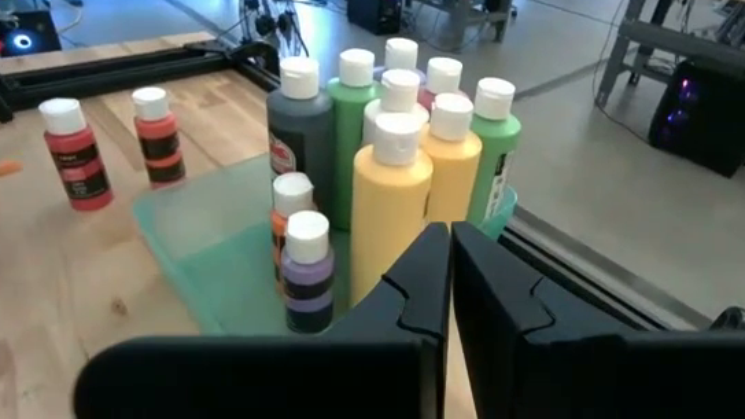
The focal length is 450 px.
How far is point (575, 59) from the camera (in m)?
3.574
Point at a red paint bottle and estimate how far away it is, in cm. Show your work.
Location: (69, 136)
Opposite edges: (54, 99), (97, 209)
Span in the image = sqrt((97 - 54)^2 + (209 - 99)^2) = 118 px
Real span ≈ 10.3 cm
Distance = focal length * real span / span in the image = 450 * 10.3 / 118 = 39.3 cm
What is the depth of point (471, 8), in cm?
341.1
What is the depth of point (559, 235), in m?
1.792
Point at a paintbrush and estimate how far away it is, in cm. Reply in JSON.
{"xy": [8, 166], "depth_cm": 43.4}
